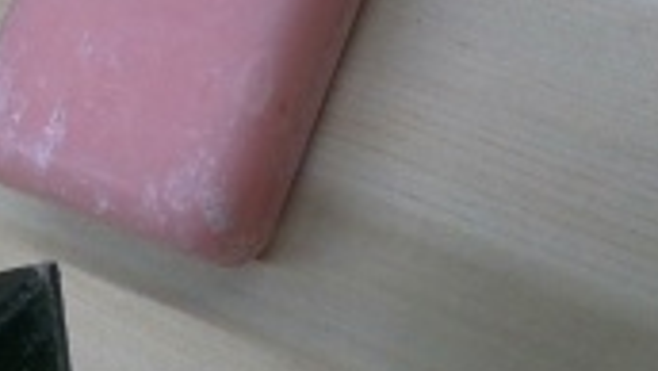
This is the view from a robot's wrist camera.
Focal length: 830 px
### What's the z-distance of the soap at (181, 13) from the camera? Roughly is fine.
5 inches

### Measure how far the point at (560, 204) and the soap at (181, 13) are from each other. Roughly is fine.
3 inches

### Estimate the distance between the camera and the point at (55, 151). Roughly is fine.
5 inches

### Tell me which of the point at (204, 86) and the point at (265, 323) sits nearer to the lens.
The point at (204, 86)

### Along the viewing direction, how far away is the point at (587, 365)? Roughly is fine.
5 inches

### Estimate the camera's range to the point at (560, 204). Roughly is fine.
6 inches

